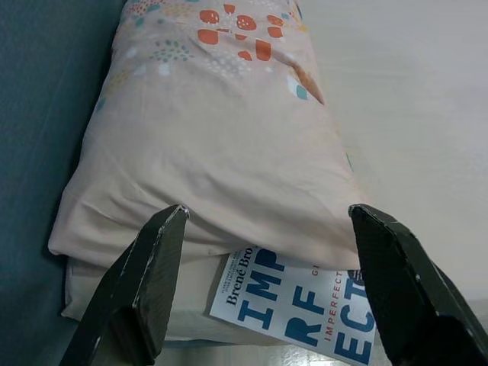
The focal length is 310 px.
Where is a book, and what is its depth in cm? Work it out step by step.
Pixel: (313, 308)
Edge pixels: (288, 342), (314, 266)
Span in the image = √((314 − 288)² + (342 − 266)²) = 80 px
Real span ≈ 10.2 cm
Distance = focal length × real span ÷ span in the image = 310 × 10.2 ÷ 80 = 39.5 cm
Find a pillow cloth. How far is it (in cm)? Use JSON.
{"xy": [210, 122], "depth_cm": 37.4}
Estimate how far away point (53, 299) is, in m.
0.43
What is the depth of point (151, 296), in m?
0.07
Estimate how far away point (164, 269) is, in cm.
8.6
